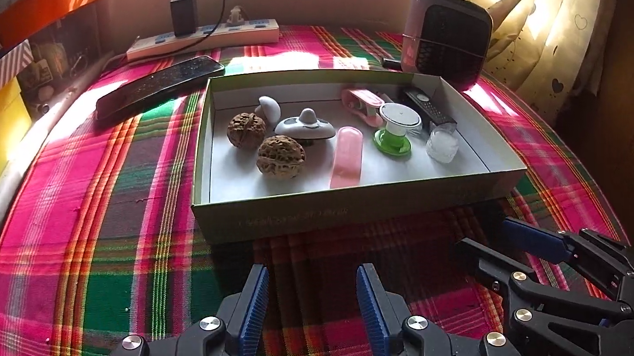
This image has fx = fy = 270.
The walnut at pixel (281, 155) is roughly 1.2 in across.
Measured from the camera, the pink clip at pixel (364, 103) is 8.9 in away.
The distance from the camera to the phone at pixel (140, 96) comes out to 9.3 in.
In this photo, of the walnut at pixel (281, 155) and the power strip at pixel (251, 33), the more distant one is the power strip.
